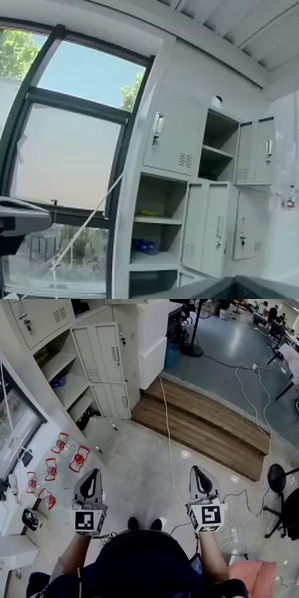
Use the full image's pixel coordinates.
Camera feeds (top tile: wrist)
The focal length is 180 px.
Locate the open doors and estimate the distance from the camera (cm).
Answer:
[211, 225], 71.1 cm

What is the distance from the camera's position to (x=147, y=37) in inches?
64.20

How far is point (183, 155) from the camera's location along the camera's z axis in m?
0.931

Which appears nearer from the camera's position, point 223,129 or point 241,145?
point 241,145

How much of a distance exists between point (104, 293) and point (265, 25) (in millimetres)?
2661

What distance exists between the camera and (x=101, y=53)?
5.931 feet

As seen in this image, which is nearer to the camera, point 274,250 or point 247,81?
point 274,250

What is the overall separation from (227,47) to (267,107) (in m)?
0.806

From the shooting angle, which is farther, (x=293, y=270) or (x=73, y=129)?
(x=73, y=129)

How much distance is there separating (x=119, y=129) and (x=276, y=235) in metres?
1.491

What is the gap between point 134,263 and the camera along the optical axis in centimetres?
76.4

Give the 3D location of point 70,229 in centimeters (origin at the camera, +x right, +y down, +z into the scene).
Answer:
(-62.1, 55.2, 135.7)

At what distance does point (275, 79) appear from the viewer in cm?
166.7

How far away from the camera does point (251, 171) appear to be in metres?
0.893

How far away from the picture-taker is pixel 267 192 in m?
1.010

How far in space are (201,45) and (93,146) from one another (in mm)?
1298

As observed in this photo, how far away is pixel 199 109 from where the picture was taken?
1.019m

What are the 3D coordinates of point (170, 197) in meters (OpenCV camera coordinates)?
(0.124, 0.303, 1.166)
